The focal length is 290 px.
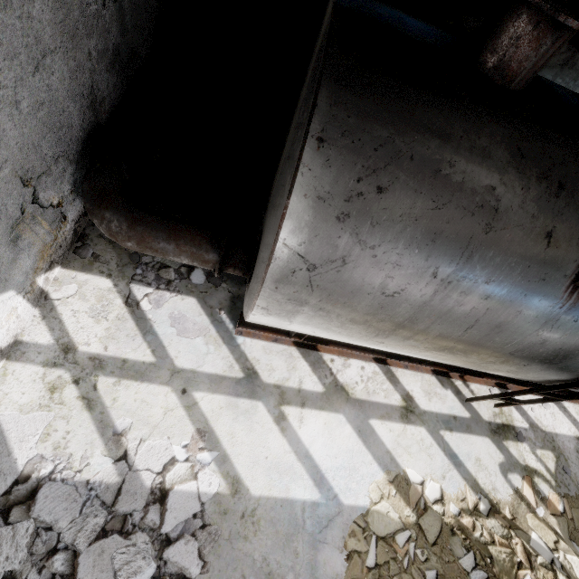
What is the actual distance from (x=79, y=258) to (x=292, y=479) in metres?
4.52

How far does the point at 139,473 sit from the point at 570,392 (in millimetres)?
7523

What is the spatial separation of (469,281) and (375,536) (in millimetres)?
3712

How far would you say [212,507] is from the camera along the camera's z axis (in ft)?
11.7

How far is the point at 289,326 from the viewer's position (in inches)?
125

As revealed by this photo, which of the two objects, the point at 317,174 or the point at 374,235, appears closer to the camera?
the point at 317,174

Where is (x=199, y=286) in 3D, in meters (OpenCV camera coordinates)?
(-1.50, -0.05, 4.81)

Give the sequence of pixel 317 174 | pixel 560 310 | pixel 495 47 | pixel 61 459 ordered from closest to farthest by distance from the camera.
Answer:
pixel 317 174, pixel 495 47, pixel 560 310, pixel 61 459

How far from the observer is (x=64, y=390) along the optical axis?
12.1 ft

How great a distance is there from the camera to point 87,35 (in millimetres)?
3711

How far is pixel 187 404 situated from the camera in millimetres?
3992

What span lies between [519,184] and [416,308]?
124 centimetres

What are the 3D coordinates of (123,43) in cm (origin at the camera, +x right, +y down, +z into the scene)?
(-262, -387, 456)

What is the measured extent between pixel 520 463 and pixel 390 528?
2.85 metres

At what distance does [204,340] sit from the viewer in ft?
14.6

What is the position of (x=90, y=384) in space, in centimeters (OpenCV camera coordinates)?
(-261, 123, 378)

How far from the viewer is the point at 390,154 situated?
2.05 meters

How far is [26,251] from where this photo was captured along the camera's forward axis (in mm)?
3559

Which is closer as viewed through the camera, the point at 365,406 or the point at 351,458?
the point at 351,458

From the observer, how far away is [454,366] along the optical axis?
5078 mm

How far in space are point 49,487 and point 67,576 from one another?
2.88 feet

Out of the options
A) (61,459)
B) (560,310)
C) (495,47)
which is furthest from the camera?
(61,459)

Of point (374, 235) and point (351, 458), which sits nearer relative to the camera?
point (374, 235)
